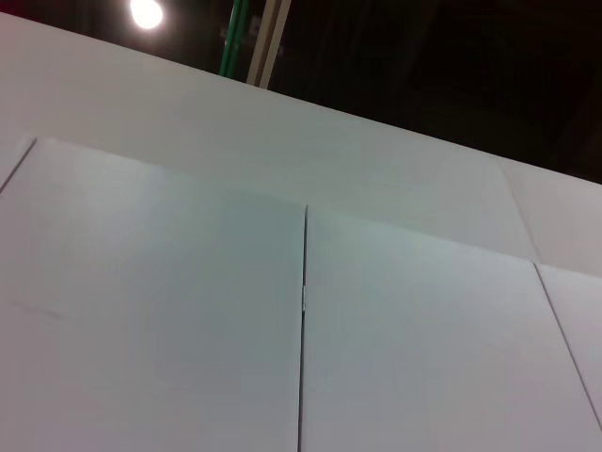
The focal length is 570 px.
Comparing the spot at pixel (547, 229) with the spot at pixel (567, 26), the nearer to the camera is the spot at pixel (547, 229).
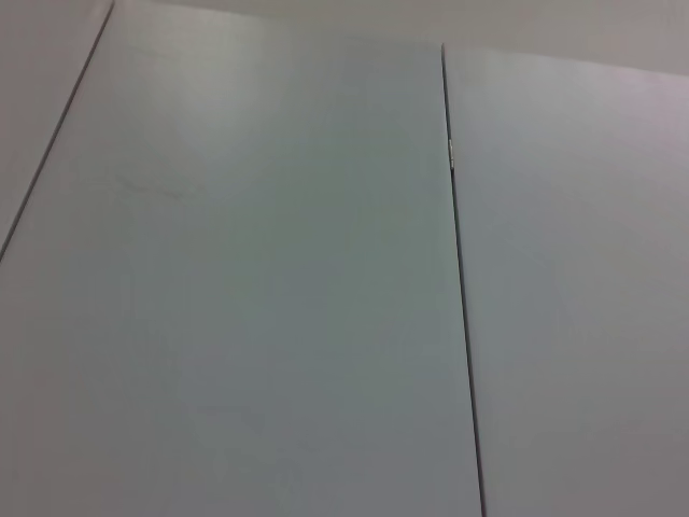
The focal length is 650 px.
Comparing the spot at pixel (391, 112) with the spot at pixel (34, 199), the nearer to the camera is the spot at pixel (34, 199).
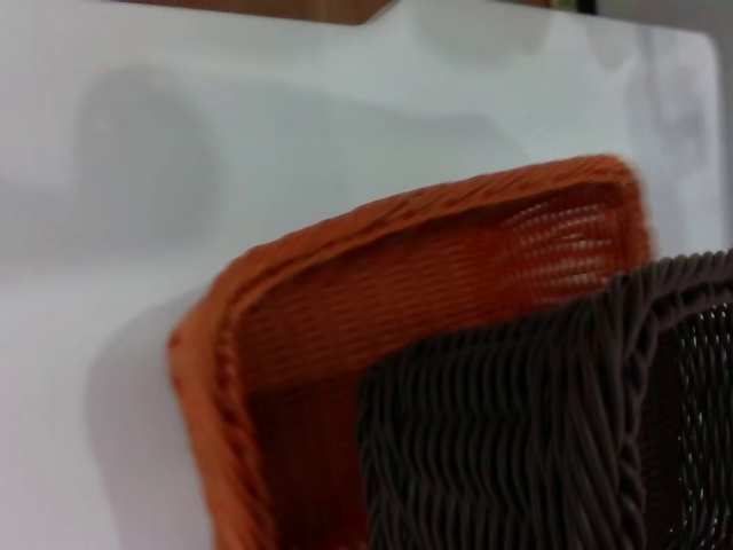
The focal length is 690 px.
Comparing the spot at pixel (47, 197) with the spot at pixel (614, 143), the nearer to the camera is the spot at pixel (47, 197).
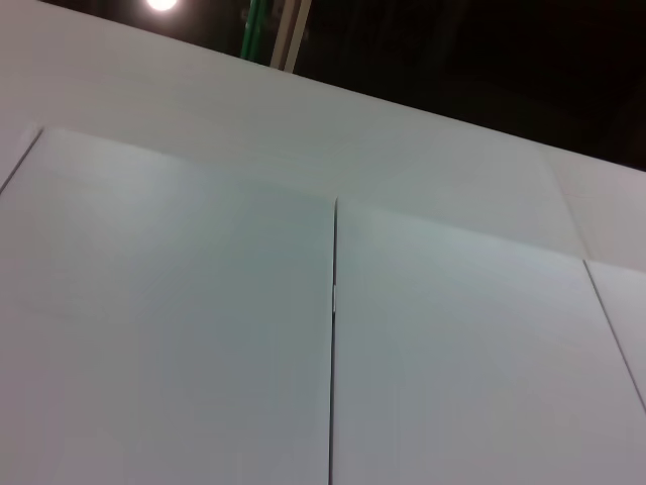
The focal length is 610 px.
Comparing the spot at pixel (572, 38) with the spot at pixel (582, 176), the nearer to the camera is the spot at pixel (582, 176).
